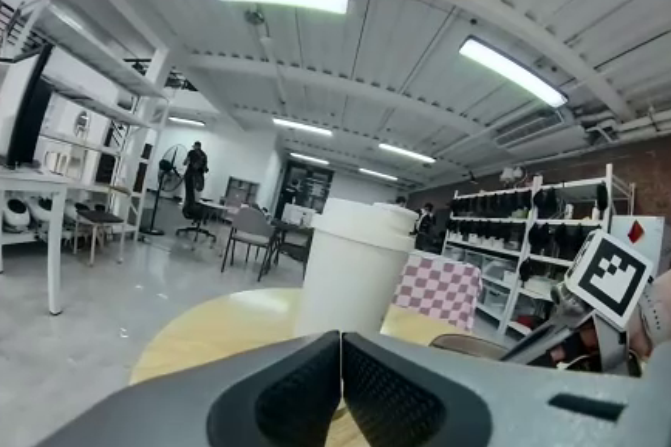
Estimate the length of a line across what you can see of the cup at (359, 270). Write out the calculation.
Real span ≈ 7.2 cm
Endpoints: (308, 263), (400, 277)
Span in pixels = √((400 - 308)² + (277 - 263)²) = 93 px
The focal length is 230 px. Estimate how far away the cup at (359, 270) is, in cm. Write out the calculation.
Distance = focal length · real span / span in pixels = 230 · 7.2 / 93 = 17.8 cm
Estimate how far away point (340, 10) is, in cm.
147.9
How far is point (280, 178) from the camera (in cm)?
469.7
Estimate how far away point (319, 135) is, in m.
4.556
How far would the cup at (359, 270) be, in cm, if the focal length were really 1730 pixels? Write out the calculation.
Distance = focal length · real span / span in pixels = 1730 · 7.2 / 93 = 133.9 cm
